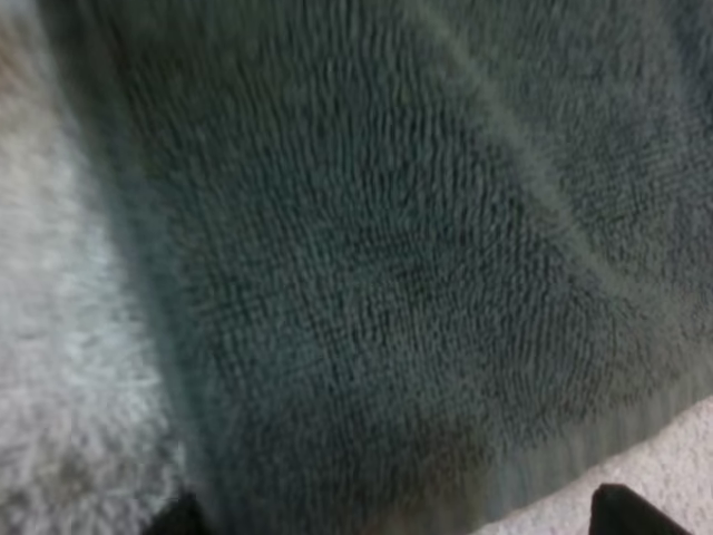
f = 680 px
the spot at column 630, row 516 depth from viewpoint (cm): 9.3
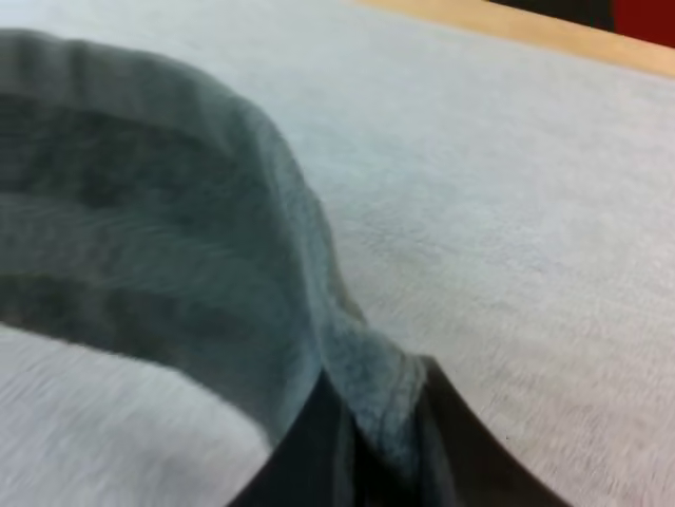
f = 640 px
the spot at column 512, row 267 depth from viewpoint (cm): 44.0
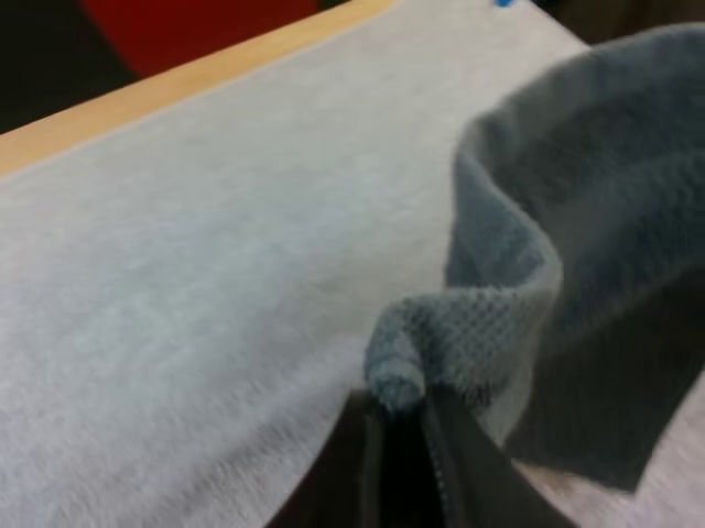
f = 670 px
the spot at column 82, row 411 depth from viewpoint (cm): 38.4
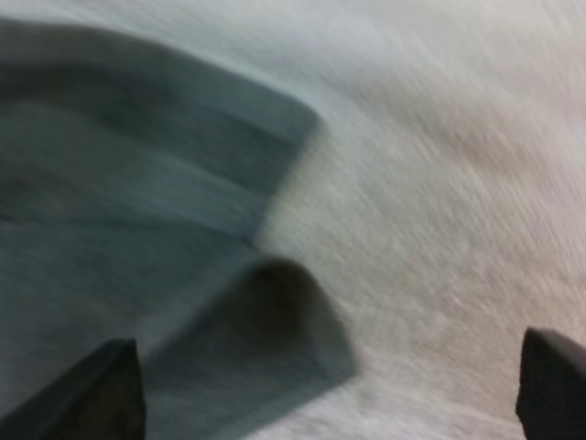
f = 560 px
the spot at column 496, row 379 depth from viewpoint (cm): 24.3
